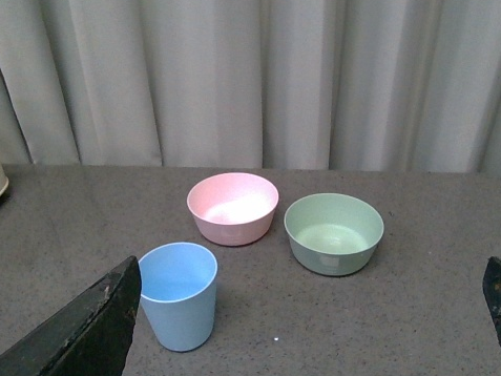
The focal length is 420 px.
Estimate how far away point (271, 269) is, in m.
0.50
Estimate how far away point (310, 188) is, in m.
0.66
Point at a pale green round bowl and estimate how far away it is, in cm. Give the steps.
Pixel: (335, 229)
Endpoints: (288, 234), (381, 234)
Size in the image = 381 - 288 = 93 px
Physical size ≈ 11.3 cm
Distance = focal length × physical size / size in the image = 420 × 11.3 / 93 = 51.0 cm
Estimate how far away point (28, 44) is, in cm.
59.3
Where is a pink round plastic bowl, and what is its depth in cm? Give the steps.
Pixel: (232, 205)
Endpoints: (189, 209), (274, 209)
Size in the image = 274 - 189 = 85 px
Physical size ≈ 11.2 cm
Distance = focal length × physical size / size in the image = 420 × 11.2 / 85 = 55.3 cm
